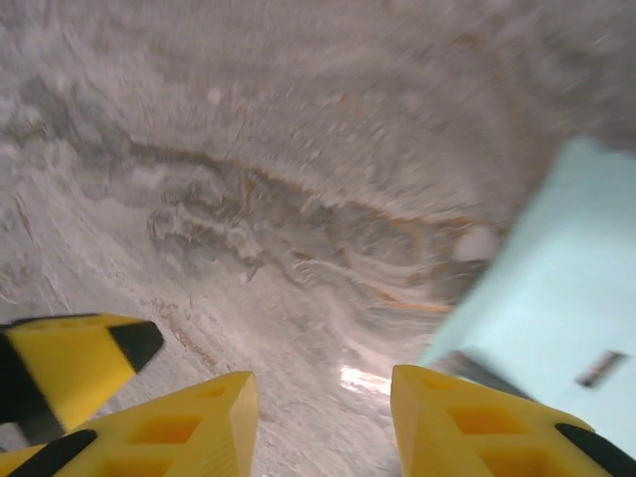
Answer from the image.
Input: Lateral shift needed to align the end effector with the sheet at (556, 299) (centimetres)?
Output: 9.8cm to the right
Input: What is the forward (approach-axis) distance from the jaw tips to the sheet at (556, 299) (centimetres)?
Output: Approx. 6.5cm
